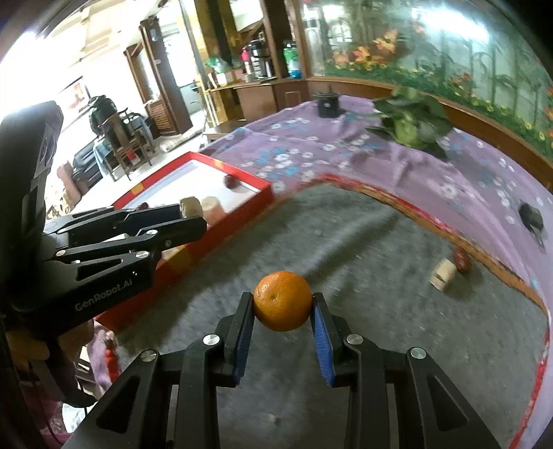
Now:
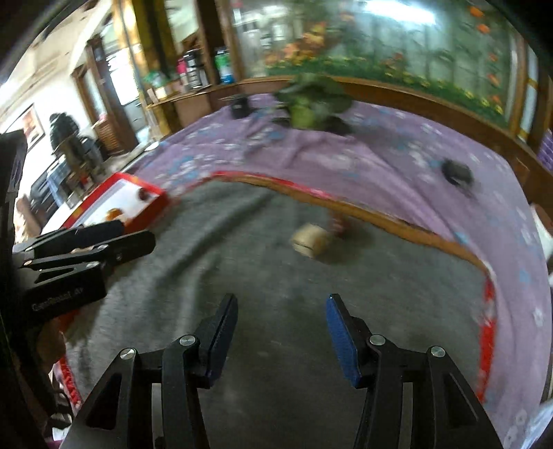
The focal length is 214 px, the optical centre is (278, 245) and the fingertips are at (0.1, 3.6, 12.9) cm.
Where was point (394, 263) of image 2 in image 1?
[496, 303]
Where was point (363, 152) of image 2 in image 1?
[463, 184]
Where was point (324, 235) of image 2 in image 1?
[454, 270]
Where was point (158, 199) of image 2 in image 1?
[262, 193]
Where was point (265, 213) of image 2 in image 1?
[395, 235]
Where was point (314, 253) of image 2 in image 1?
[444, 287]
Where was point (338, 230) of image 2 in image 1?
[461, 266]
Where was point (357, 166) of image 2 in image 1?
[461, 198]
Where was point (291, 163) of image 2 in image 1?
[402, 181]
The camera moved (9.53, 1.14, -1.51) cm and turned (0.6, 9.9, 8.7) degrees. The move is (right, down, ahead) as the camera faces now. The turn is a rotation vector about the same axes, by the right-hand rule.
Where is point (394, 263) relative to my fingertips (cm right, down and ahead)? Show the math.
In image 1: (496, 303)
Lens distortion: too large to triangulate
Depth by eye ≈ 17.3 cm
Right of the camera ≈ 10.4 cm
Down from the camera ≈ 1.6 cm
From the fingertips = (right, down, depth) - fingertips = (10.4, 1.6, 17.3) - (0.1, 3.6, 12.9) = (10.3, -2.0, 4.4) cm
Would closing now pinch that exact spot? no
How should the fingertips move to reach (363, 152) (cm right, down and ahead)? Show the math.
In image 1: (463, 184)
Lens distortion: too large to triangulate
Depth by eye ≈ 27.9 cm
Right of the camera ≈ 12.5 cm
Down from the camera ≈ -13.9 cm
From the fingertips = (right, down, depth) - fingertips = (12.5, -13.9, 27.9) - (0.1, 3.6, 12.9) = (12.4, -17.5, 15.0) cm
Would closing now pinch that exact spot? no
